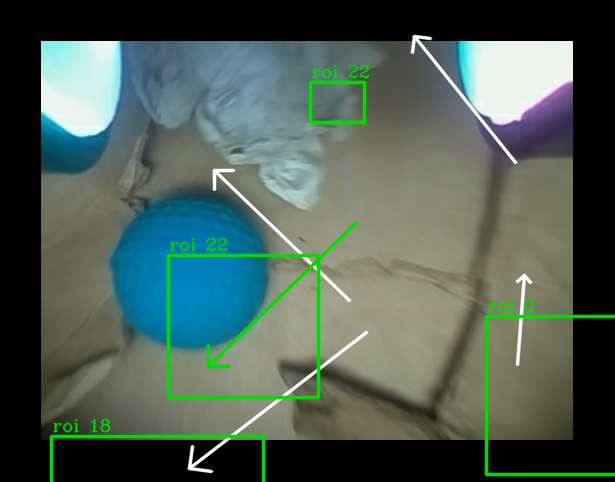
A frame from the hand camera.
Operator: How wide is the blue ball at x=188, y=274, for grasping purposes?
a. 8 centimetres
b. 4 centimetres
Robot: b. 4 centimetres
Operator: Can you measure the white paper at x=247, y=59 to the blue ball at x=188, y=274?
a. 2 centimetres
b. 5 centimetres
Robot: b. 5 centimetres
